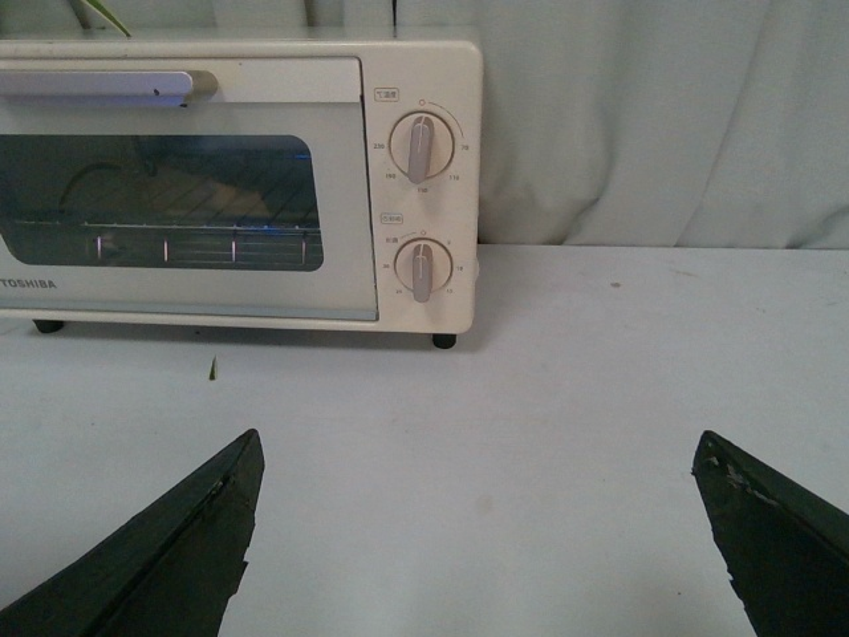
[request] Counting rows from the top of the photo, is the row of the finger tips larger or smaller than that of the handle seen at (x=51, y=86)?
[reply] Larger.
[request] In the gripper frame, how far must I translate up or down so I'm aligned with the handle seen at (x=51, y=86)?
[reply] Up by 4.0 cm.
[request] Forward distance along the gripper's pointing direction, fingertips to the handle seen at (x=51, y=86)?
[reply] 23.0 cm.
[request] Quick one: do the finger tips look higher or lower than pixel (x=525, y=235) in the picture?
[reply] Lower.
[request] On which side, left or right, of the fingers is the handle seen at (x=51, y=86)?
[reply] Left.
